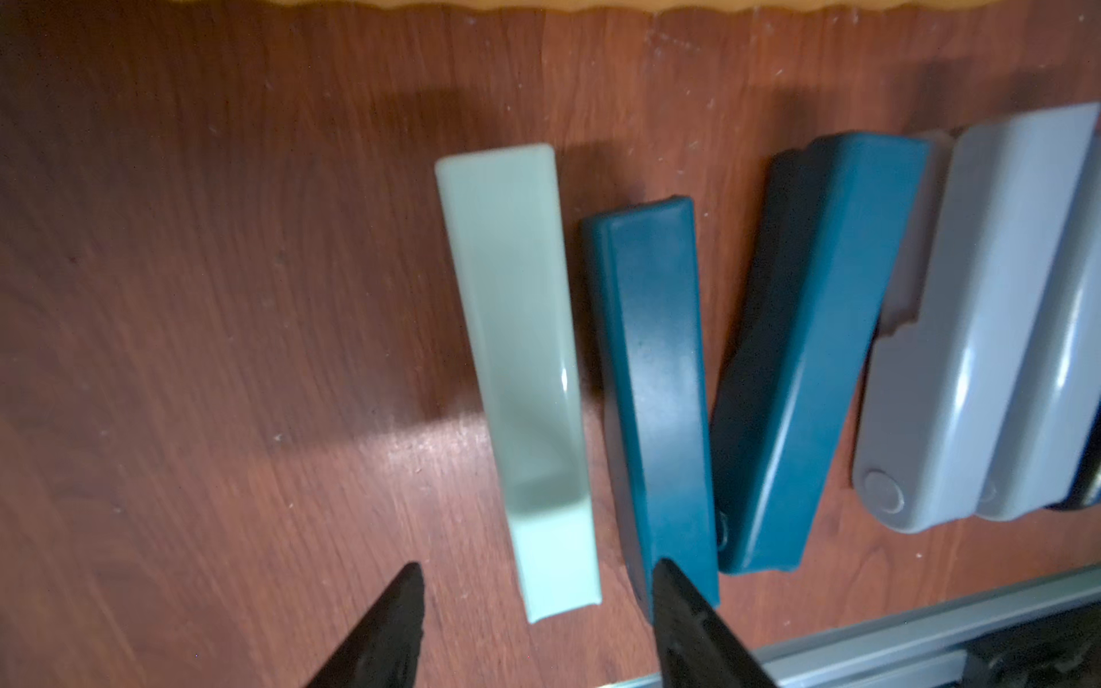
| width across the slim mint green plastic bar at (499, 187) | 1 inch |
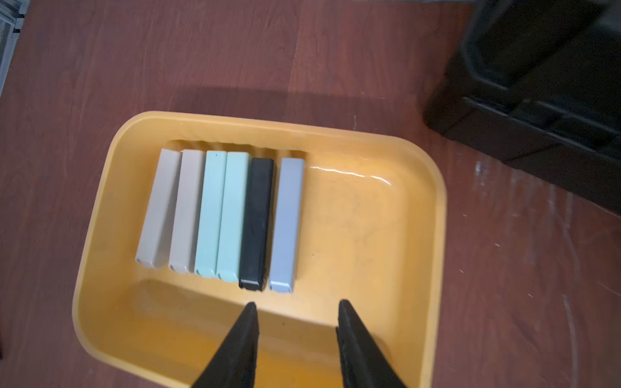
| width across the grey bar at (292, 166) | 1 inch |
